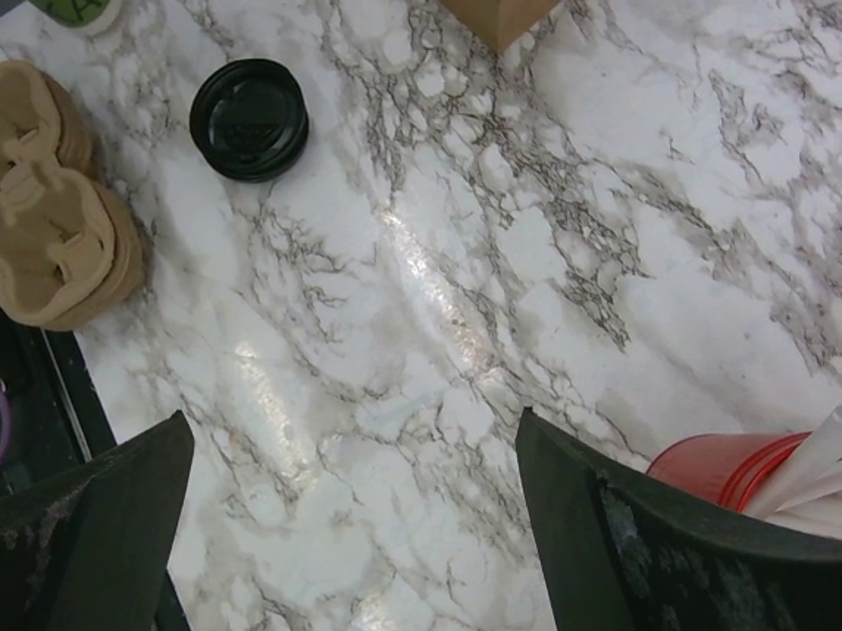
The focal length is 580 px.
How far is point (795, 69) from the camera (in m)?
0.413
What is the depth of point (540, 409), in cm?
41.1
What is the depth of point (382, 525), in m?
0.418
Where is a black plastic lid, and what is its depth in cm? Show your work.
Location: (249, 121)
Edge pixels: (217, 72), (286, 170)
Span in the image = sqrt((286 - 217)^2 + (170 - 72)^2) = 120 px
Real span: about 9.7 cm
Depth = focal length * real span / span in the image = 580 * 9.7 / 120 = 46.9 cm
